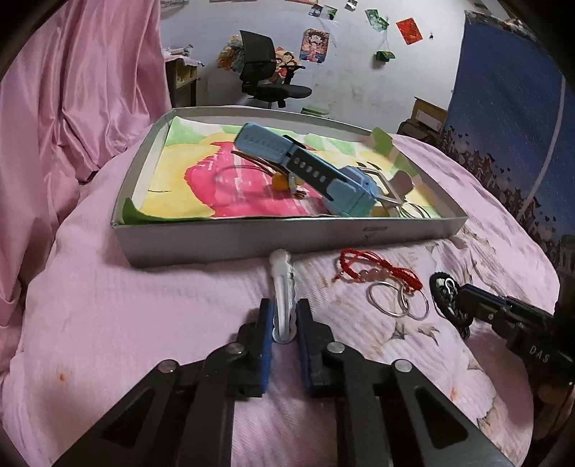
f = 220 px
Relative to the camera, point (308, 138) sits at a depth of 30.8 cm.
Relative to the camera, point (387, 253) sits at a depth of 15.8 cm.
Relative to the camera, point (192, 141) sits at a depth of 23.1 cm.
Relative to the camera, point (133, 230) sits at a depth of 9.2 cm.
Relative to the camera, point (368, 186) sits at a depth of 14.5 cm.
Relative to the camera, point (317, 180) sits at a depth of 14.6 cm.
